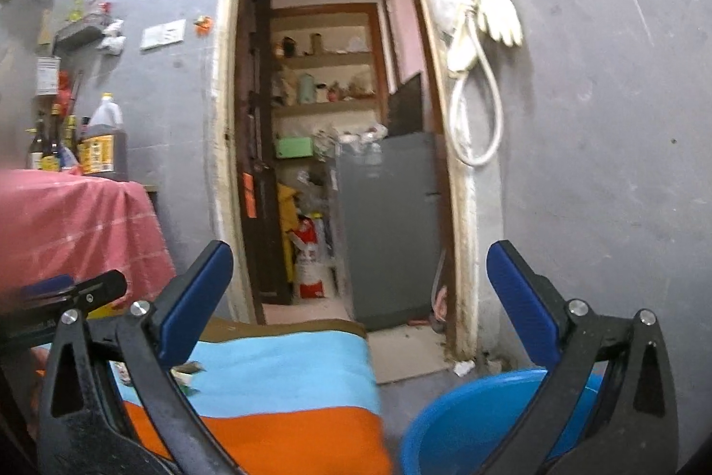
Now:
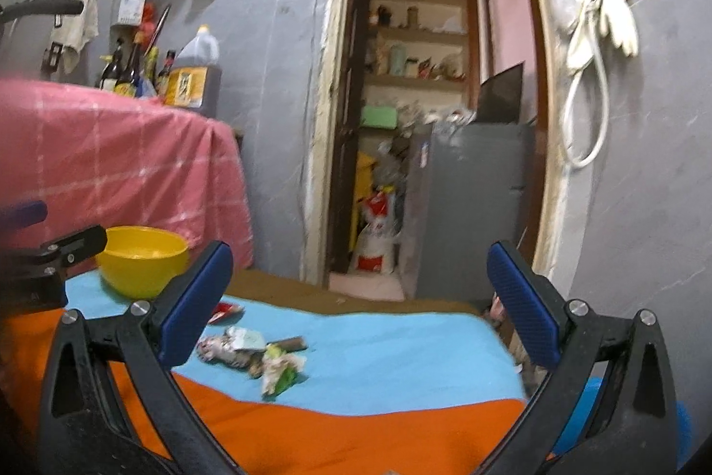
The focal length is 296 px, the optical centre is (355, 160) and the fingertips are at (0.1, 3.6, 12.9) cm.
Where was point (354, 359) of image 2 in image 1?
[232, 374]
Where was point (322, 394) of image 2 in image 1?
[202, 402]
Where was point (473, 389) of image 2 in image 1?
[317, 397]
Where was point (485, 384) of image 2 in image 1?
[330, 394]
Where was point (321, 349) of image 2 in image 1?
[211, 369]
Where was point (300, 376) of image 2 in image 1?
[190, 390]
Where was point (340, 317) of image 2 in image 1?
[229, 342]
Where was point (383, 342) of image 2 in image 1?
[260, 359]
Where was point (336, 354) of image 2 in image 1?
[221, 372]
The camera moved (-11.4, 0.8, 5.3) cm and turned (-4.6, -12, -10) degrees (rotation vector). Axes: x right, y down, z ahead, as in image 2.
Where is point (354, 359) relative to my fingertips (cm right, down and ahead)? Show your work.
In image 1: (232, 374)
Lens distortion: too large to triangulate
Depth by eye ≈ 22.7 cm
Right of the camera ≈ -0.1 cm
Down from the camera ≈ 18.3 cm
Offset = (right, down, depth) - fingertips = (-0.1, 18.3, 22.7) - (0.1, 3.6, 12.9) = (-0.2, 14.7, 9.8) cm
Between the fingers? no
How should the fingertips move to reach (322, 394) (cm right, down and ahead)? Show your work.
In image 1: (202, 402)
Lens distortion: too large to triangulate
Depth by eye ≈ 17.9 cm
Right of the camera ≈ -2.6 cm
Down from the camera ≈ 18.5 cm
Offset = (right, down, depth) - fingertips = (-2.6, 18.5, 17.9) - (0.1, 3.6, 12.9) = (-2.7, 14.9, 5.0) cm
Between the fingers? no
